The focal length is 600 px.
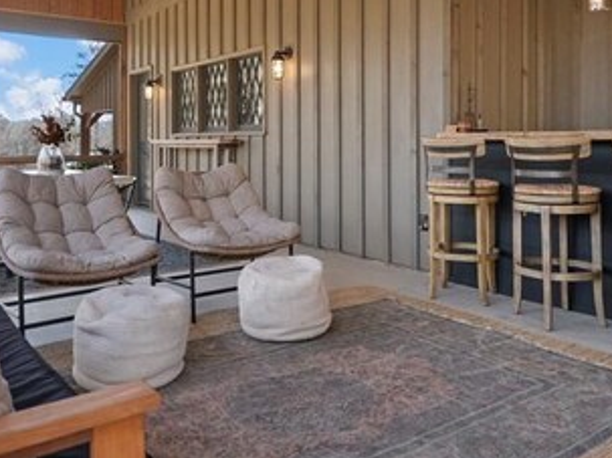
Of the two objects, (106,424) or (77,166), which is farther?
(77,166)

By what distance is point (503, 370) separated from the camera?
10.1 ft

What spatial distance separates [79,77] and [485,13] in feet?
24.1

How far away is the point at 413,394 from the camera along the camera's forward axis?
9.11 feet

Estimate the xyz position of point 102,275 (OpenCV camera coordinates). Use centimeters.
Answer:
(-113, 24, 329)

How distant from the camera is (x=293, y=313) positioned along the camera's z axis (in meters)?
3.36

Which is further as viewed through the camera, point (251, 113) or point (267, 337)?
point (251, 113)

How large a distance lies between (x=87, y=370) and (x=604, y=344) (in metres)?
2.72

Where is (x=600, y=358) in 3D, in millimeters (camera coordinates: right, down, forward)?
(1475, 623, 3244)

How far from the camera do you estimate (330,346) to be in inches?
132

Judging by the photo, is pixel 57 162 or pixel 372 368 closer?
pixel 372 368

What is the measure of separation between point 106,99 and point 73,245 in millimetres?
7534

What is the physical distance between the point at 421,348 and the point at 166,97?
22.3ft

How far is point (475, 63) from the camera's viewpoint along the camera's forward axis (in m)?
5.19

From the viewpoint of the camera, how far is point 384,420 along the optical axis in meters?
2.53

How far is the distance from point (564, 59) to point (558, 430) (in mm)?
4357

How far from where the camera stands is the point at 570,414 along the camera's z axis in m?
2.62

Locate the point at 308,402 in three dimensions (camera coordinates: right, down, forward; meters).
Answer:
(0.00, 0.72, 2.68)

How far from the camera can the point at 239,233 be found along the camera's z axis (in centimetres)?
423

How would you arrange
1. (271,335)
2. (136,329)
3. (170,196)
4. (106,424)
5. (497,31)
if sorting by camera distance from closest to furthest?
1. (106,424)
2. (136,329)
3. (271,335)
4. (170,196)
5. (497,31)

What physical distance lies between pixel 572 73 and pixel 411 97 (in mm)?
1718

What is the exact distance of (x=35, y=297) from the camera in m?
4.11

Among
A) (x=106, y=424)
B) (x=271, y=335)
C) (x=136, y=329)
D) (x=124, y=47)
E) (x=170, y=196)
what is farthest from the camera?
(x=124, y=47)
